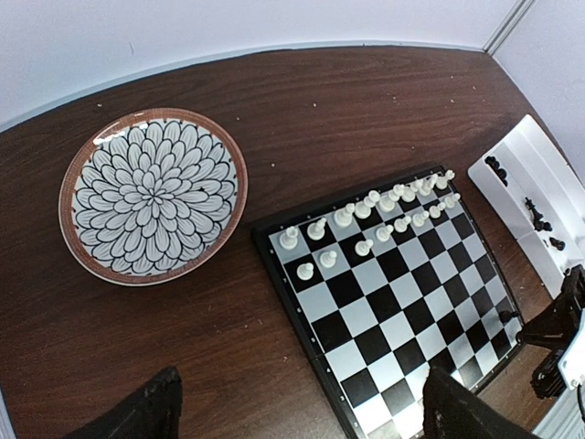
[INFO] the surface at (208, 248) or the surface at (331, 72) in front: The surface at (208, 248).
[INFO] foreground pick, the surface at (208, 423) vs the surface at (246, 107): The surface at (208, 423).
[INFO] the surface at (558, 249) range from camera: 41.0 centimetres.
[INFO] measured distance the surface at (48, 268) to the surface at (558, 249): 74.8 centimetres.
